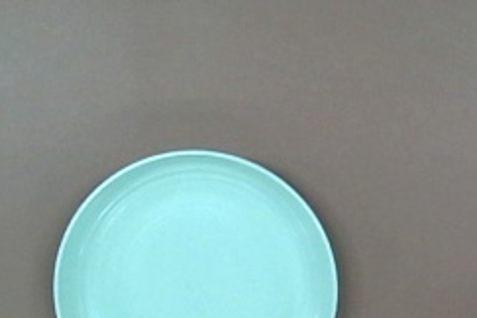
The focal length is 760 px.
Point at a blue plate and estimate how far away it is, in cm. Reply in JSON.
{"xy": [197, 283], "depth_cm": 55.4}
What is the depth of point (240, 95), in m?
0.541
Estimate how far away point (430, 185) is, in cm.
55.5
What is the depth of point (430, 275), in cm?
56.4
